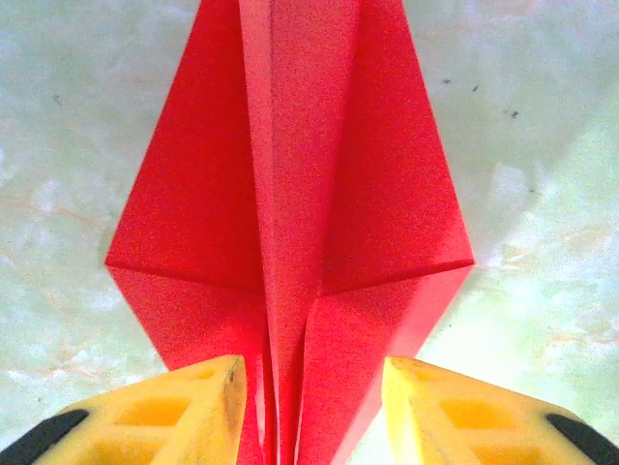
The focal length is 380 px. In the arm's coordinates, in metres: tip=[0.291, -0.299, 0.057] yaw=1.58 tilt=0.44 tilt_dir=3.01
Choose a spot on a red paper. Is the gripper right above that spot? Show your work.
Red paper: pixel (334, 236)
Where the gripper would land: (310, 330)
Error right in the picture ≈ 0.007 m
Error up in the picture ≈ 0.027 m
Picture right, in the arm's axes = (cos(yaw), sin(yaw)) = (cos(1.58), sin(1.58)) = (-0.009, 1.000)
Picture up, in the arm's axes = (-sin(yaw), cos(yaw)) = (-1.000, -0.009)
Move = error right × picture right + error up × picture up = 0.007 × (-0.009, 1.000) + 0.027 × (-1.000, -0.009) = (-0.027, 0.007) m
Target = tip + move = (0.291, -0.299) + (-0.027, 0.007) = (0.264, -0.292) m
Length of the move = √((-0.027)² + 0.007²) = 0.028 m
Lined up (within 0.02 m)? 0.028 ≥ 0.02, so no
